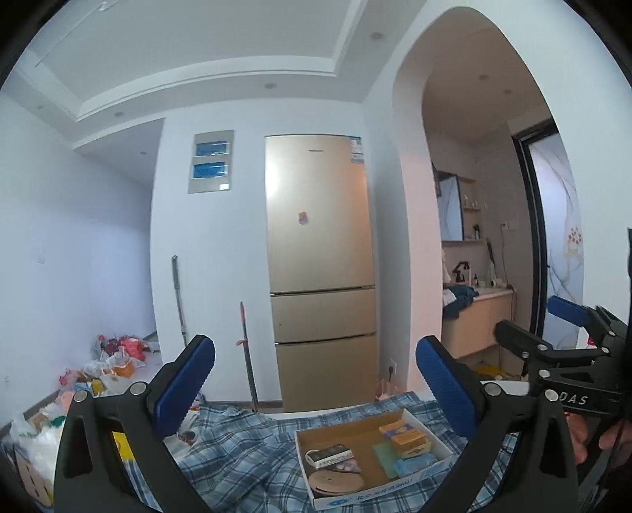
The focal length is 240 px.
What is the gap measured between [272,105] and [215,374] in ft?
7.035

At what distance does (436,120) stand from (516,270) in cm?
149.6

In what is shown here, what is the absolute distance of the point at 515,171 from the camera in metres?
1.475

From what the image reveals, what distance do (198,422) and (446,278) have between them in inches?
58.01

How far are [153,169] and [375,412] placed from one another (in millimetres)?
3455

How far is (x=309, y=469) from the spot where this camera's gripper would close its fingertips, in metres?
0.371

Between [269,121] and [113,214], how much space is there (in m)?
2.421

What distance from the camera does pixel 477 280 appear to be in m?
1.858

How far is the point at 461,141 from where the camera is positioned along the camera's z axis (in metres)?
1.897

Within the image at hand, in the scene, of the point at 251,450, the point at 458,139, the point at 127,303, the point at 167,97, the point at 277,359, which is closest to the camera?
the point at 251,450

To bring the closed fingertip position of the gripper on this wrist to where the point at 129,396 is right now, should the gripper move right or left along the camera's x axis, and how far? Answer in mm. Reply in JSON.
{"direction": "left", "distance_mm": 65}

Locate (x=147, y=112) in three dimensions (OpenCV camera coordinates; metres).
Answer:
(-1.463, -1.340, 1.402)

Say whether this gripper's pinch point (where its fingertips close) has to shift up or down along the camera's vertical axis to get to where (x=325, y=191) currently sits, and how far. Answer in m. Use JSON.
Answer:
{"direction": "up", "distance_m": 0.405}

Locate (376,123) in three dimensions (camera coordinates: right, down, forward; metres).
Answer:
(0.453, -1.066, 1.550)

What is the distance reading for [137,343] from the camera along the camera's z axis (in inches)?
86.84

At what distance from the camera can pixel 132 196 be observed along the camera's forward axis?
2.703 metres

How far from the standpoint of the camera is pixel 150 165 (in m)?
2.379

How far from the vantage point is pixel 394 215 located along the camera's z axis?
58.32 inches

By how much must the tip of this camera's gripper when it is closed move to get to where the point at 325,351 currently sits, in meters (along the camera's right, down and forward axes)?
(0.047, 0.390, 1.033)

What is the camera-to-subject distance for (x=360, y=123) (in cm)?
174.8

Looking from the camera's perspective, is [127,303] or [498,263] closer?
[498,263]

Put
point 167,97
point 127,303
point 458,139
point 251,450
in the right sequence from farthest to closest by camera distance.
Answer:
1. point 127,303
2. point 458,139
3. point 167,97
4. point 251,450

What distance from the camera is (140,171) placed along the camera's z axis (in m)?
2.464

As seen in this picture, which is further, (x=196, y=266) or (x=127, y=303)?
(x=127, y=303)

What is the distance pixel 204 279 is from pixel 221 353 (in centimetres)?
54.5

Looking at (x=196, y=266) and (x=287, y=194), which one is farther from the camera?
(x=196, y=266)

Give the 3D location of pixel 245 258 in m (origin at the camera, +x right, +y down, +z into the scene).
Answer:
(-0.480, -0.055, 1.610)
